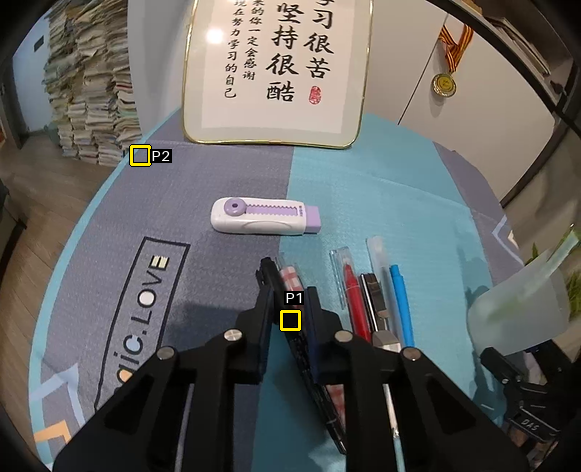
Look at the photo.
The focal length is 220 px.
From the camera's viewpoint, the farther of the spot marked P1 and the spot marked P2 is the spot marked P2.
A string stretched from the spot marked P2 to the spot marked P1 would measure 21.1 cm.
